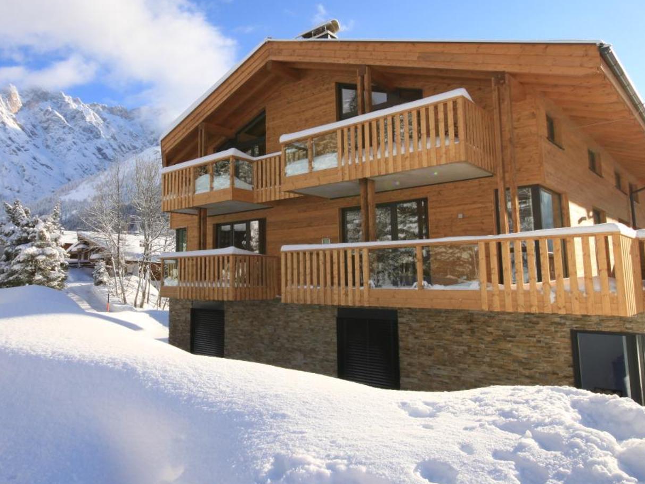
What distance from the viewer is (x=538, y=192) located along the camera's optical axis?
10809 mm

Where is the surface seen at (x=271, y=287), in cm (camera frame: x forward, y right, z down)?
(1408, -150, 127)

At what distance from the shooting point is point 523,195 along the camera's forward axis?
1091 cm

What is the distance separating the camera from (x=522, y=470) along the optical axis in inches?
137

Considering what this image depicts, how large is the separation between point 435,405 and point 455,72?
30.0 feet

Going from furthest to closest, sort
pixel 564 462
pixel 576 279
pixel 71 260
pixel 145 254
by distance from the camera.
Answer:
pixel 71 260, pixel 145 254, pixel 576 279, pixel 564 462

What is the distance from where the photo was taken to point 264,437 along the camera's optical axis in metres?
3.86

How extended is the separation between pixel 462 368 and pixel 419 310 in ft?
4.52

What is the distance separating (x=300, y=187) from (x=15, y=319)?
7.29 metres

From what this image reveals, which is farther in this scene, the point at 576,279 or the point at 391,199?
the point at 391,199

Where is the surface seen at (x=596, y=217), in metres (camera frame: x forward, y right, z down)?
(14.60, 7.31, -0.71)

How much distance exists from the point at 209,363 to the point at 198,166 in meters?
10.5

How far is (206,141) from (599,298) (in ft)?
40.5

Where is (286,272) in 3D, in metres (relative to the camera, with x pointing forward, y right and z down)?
(11.95, -0.91, 0.73)

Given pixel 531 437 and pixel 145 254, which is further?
pixel 145 254

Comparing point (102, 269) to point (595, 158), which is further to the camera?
point (102, 269)

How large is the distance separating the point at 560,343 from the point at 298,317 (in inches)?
239

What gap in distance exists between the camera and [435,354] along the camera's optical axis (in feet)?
34.7

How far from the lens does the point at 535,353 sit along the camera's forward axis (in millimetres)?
9480

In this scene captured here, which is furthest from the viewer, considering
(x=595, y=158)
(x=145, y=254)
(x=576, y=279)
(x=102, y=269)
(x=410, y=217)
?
(x=102, y=269)

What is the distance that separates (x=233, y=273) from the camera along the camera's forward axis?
1345 centimetres

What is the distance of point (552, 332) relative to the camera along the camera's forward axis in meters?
9.39

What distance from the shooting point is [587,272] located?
27.2 ft
